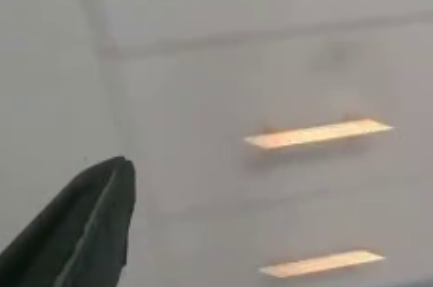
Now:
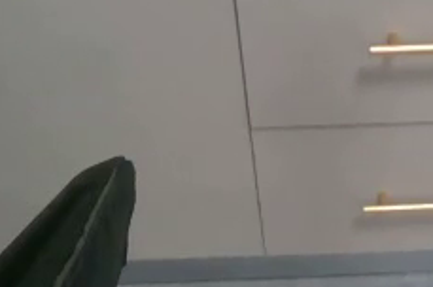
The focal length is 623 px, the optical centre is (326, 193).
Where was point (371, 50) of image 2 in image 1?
[254, 142]
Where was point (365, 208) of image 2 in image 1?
[267, 268]
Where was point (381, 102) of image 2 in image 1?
[268, 181]
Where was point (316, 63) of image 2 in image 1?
[205, 156]
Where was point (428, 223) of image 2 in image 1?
[327, 273]
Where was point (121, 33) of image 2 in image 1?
[19, 151]
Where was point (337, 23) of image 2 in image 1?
[220, 122]
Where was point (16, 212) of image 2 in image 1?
out of view
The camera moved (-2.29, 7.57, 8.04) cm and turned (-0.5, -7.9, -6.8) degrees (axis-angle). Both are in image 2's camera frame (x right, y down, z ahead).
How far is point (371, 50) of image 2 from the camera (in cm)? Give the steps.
In image 1: (254, 142)
Lens distortion: small
Corrected for the turn = (254, 142) rotated by (0.5, 7.9, 6.8) degrees = (347, 134)
Shift in y = 134 - 50 = 84 px
Pixels from centre = 134 - 193 = -59 px
Depth = (focal length · move down - pixels from centre · move ahead) / shift = (623 · 7.57 - (-59) · 8.04) / 84 = (4716.11 - (-474.36)) / 84 = 5190.47 / 84 = 61.8 cm
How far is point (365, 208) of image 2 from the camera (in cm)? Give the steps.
In image 1: (267, 268)
Lens distortion: small
Corrected for the turn = (267, 268) rotated by (0.5, 7.9, 6.8) degrees = (345, 260)
Shift in y = 260 - 208 = 52 px
Pixels from centre = 260 - 193 = 67 px
Depth = (focal length · move down - pixels from centre · move ahead) / shift = (623 · 7.57 - 67 · 8.04) / 52 = (4716.11 - 538.68) / 52 = 4177.43 / 52 = 80.3 cm
